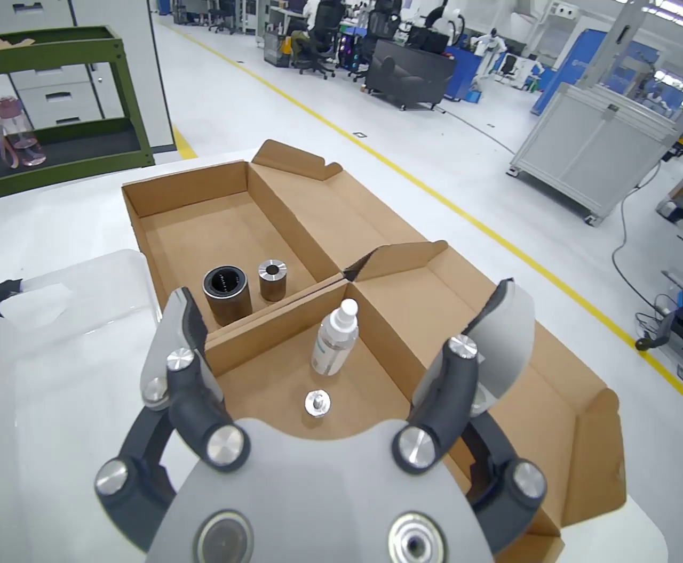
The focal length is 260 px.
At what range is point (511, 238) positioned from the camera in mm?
1747

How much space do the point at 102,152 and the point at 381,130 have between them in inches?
97.21

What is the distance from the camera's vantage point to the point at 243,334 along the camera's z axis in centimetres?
27.8

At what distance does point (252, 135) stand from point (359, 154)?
0.885 m

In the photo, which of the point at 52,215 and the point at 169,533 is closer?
the point at 169,533

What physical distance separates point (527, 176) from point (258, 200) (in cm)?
323.4

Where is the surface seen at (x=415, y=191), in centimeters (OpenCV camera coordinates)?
(62.2, -61.5, 190.4)

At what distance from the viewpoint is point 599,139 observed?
1.923 meters

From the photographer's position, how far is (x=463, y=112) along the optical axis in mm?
4027

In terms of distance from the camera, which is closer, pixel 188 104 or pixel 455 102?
pixel 188 104

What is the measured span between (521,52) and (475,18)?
2003 millimetres

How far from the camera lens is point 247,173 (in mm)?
504

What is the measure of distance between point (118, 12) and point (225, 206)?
5.430ft

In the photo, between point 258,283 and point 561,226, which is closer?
point 258,283

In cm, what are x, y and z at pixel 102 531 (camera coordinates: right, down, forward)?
(-21.1, 23.8, 20.3)

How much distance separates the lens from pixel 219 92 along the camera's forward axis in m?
2.527

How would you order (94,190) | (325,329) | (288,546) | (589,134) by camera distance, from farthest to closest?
(589,134), (94,190), (325,329), (288,546)

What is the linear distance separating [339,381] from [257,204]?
0.368 meters

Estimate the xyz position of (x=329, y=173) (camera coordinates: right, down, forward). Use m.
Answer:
(-0.009, -0.243, 0.624)

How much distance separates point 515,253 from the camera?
1634 millimetres

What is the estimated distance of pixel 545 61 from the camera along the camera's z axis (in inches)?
223.62

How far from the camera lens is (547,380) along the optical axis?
1.203 feet

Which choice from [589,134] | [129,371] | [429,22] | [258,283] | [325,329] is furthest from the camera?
[429,22]
